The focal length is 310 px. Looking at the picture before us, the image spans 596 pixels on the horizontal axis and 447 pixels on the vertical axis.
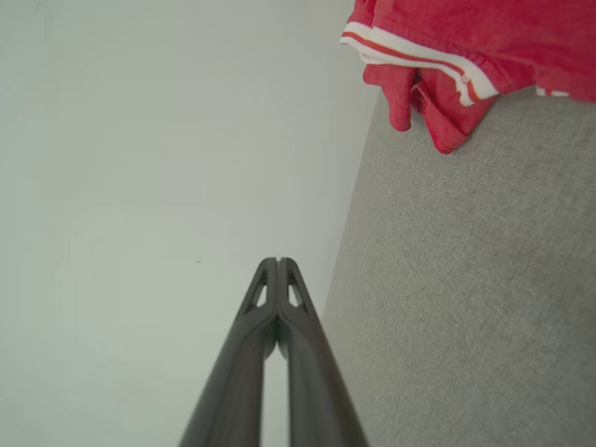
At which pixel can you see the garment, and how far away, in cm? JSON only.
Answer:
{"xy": [481, 44], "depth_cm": 12.5}

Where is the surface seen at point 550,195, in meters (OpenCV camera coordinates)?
(0.116, -0.013, 0.143)

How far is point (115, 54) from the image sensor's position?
16.94 inches

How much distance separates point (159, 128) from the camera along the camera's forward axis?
0.47 m

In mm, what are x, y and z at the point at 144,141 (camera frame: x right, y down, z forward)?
(-241, -129, 472)

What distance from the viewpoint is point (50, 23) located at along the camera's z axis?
407 millimetres

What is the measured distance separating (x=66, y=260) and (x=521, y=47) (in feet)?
2.12

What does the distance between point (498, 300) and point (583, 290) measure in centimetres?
4.2

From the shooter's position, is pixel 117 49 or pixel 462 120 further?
pixel 117 49

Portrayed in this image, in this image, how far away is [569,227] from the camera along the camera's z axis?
13.4 cm

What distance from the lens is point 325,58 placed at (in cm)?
47.3

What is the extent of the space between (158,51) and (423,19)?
0.43 m

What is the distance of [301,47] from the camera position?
18.23 inches

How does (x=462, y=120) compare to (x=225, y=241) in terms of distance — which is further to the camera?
(x=225, y=241)

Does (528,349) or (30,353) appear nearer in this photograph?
(528,349)

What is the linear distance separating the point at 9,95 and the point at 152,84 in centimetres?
22.0

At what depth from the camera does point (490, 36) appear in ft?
0.40

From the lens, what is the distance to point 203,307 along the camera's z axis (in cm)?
57.7
